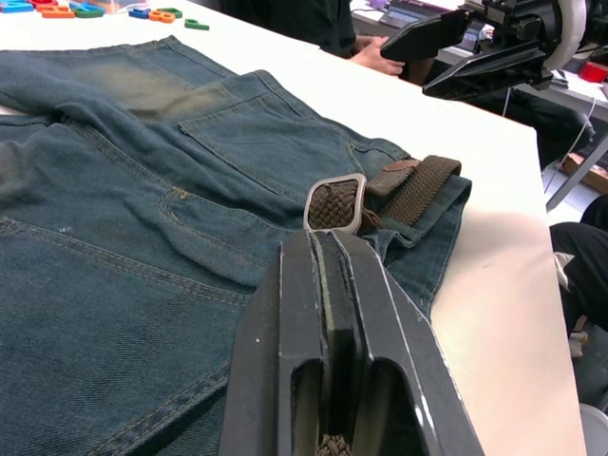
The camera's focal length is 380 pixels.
Question: How far is the buckle at x=334, y=201 from me, looking through this camera?
1: 25 cm 2: 36 cm
Answer: 1

Question: camera to point x=186, y=19 distance pls
1: 65 cm 2: 43 cm
Answer: 1

Question: Of point x=82, y=129 and point x=166, y=210, which lies nearer to the camera?
1: point x=166, y=210 2: point x=82, y=129
Answer: 1

Question: Tell me how far into the scene point x=509, y=400 sits, measured from the camera.
1: 7 cm 2: 15 cm 3: 10 cm 4: 22 cm
Answer: 4

